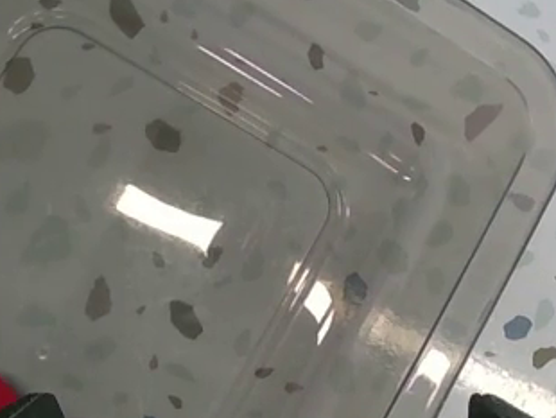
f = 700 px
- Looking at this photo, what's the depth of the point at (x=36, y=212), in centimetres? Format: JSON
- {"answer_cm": 34.5}
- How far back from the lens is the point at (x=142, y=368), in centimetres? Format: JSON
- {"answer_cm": 33.6}
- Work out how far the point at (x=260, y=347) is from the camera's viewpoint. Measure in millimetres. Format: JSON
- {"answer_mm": 343}
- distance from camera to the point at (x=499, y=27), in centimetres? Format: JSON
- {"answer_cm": 29.7}
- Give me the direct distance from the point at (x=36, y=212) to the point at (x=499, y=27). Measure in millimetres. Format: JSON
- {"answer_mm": 228}
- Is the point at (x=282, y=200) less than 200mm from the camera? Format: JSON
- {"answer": false}
